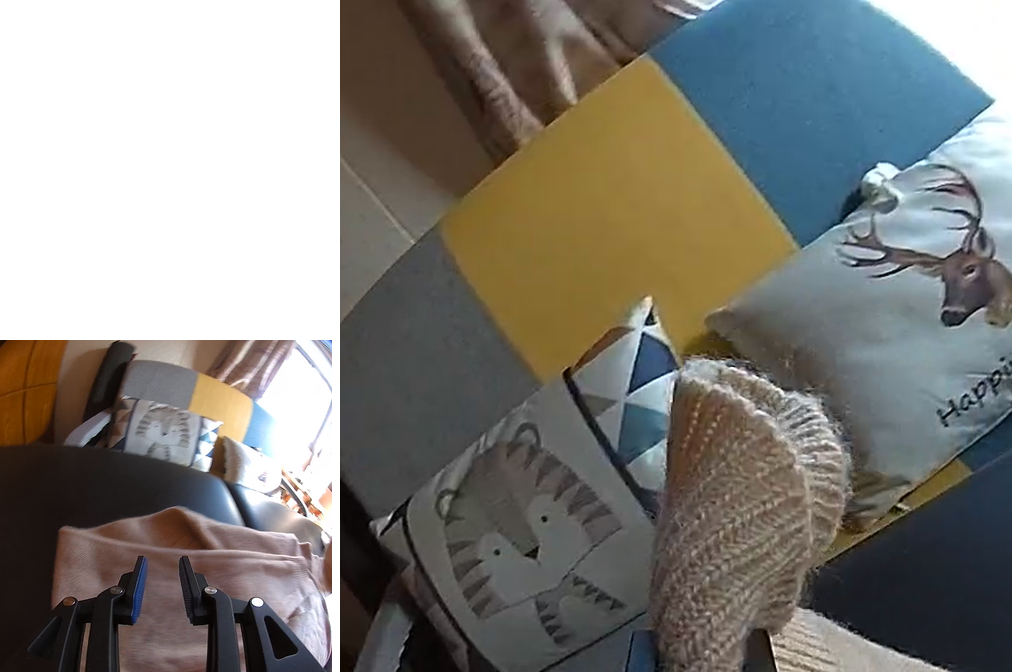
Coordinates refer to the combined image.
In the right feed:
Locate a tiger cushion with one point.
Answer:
(517, 553)

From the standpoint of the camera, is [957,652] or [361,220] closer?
[957,652]

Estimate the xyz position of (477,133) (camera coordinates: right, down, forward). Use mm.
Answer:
(-326, -345, 1140)

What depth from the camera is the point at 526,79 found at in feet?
3.400

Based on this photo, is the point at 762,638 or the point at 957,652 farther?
the point at 957,652

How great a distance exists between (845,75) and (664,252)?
334 millimetres

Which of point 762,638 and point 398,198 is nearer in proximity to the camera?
point 762,638

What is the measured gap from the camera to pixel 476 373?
3.167 feet

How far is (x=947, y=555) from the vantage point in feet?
1.233

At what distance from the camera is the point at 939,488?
2.349 feet

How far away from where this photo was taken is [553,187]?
0.945 metres

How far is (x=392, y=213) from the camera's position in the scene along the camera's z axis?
1165 millimetres

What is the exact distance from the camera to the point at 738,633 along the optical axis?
100mm

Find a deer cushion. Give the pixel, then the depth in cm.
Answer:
(961, 296), 72.8 cm

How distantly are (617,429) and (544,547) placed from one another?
0.577ft

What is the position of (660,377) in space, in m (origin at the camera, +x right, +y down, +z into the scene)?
(-0.018, 0.050, 0.857)

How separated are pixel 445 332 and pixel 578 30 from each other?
0.478 meters

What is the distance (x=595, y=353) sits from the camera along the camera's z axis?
0.870 meters

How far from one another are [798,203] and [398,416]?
632 mm
